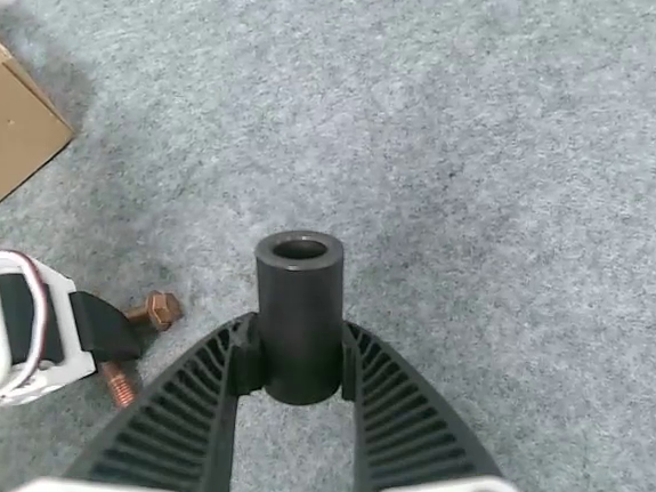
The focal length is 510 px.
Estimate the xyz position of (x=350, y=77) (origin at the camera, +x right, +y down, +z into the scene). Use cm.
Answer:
(1.4, -10.3, 31.3)

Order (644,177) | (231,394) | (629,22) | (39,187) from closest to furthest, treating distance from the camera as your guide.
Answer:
(231,394)
(644,177)
(629,22)
(39,187)

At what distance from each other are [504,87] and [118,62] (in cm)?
25.8

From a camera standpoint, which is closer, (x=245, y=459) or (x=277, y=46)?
(x=245, y=459)

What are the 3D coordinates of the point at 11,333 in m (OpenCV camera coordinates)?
(-0.108, 0.030, 0.177)

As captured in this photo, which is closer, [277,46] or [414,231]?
[414,231]

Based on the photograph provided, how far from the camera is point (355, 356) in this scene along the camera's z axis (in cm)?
11.7

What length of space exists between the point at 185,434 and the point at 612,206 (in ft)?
0.76

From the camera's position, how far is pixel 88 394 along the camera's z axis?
0.26 meters

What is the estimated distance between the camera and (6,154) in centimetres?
30.7

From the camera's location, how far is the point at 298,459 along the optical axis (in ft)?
0.73

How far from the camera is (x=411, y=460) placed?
8.5cm

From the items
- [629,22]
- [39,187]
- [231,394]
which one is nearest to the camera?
[231,394]

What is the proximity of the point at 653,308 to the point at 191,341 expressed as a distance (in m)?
0.21

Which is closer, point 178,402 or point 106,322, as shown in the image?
point 178,402

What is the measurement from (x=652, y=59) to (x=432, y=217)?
0.15 metres

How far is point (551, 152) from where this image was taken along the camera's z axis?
10.46 inches

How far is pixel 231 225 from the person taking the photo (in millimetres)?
282

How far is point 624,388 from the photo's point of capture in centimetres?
21.1

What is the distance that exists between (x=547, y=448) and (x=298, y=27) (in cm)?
28.4

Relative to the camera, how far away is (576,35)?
0.965 feet

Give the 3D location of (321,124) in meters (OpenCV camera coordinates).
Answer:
(-0.004, -0.071, 0.301)

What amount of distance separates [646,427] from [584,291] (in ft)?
0.20
